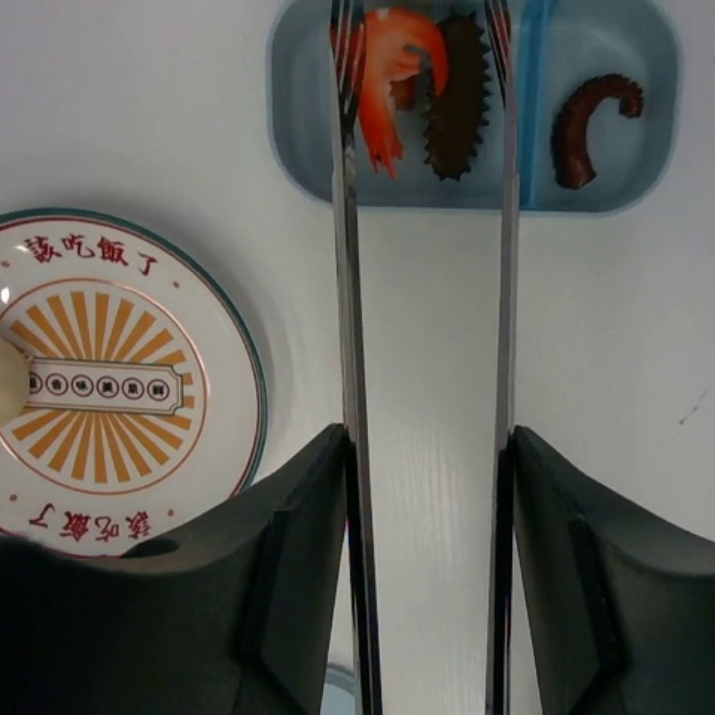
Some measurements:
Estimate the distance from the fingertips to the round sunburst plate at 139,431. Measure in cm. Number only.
24.5

